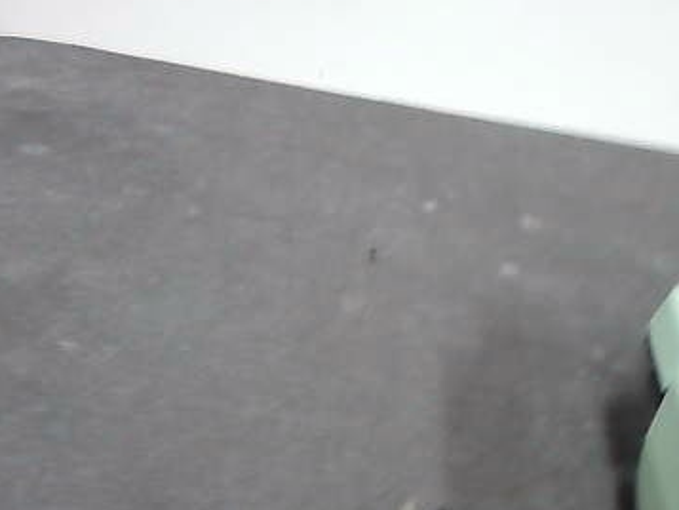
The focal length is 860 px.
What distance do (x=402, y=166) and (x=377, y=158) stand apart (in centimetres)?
1.9

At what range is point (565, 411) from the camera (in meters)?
0.363

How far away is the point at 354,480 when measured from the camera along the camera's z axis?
0.311m

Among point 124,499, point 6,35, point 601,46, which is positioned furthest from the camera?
point 6,35

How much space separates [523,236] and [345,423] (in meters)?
0.225

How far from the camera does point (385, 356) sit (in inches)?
15.19

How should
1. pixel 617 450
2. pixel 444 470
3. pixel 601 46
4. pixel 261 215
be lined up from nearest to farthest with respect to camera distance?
pixel 444 470 < pixel 617 450 < pixel 261 215 < pixel 601 46

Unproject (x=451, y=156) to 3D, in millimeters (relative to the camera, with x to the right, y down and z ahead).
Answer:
(81, -71, 630)

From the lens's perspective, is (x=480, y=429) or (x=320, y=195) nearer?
(x=480, y=429)

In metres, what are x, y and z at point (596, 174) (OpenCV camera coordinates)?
(0.192, -0.061, 0.640)

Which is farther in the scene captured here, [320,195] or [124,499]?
[320,195]

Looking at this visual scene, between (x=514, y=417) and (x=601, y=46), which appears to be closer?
(x=514, y=417)

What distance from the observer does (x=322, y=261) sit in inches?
18.12

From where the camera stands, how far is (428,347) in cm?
39.7

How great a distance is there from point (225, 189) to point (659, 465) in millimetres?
326

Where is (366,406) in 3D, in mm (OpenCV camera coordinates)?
(11, 62, 352)

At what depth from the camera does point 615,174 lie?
0.641 meters

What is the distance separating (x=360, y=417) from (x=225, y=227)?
173mm

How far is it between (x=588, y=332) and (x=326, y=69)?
368 millimetres

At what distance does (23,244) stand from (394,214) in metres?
0.207

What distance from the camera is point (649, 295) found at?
46.9 cm

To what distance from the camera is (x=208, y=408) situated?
0.340m

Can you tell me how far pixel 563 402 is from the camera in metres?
0.368
